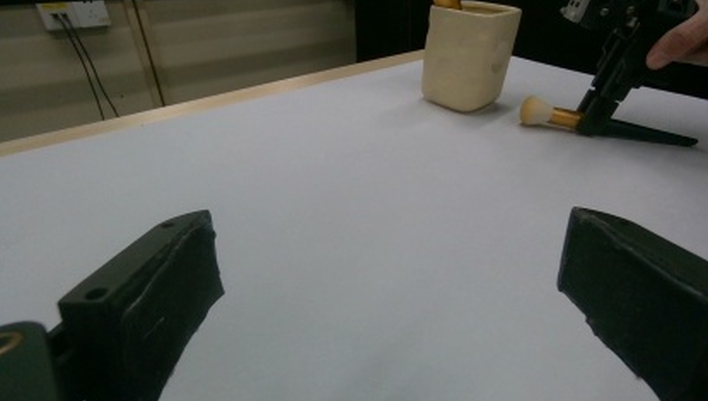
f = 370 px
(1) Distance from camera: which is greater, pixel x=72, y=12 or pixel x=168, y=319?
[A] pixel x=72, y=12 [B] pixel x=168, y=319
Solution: [A]
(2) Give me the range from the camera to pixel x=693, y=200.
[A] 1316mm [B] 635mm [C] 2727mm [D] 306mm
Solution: [D]
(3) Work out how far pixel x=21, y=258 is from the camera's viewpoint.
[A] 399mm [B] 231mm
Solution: [B]
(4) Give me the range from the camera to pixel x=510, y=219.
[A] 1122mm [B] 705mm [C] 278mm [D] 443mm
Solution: [C]
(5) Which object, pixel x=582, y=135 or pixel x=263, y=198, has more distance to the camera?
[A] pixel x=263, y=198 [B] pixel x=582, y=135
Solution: [B]
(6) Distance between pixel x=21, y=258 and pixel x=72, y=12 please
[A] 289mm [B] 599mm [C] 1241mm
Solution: [C]
